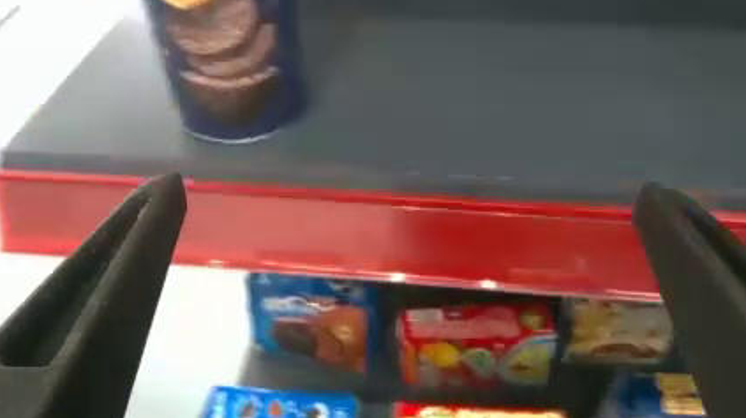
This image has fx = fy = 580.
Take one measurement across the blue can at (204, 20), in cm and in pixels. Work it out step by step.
True size ≈ 5.7 cm
Edge pixels: (154, 28), (295, 7)
Size in pixels = √((295 − 154)² + (28 − 7)²) = 143 px
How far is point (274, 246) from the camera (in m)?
0.248
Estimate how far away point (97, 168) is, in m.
0.250
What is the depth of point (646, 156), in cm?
24.1
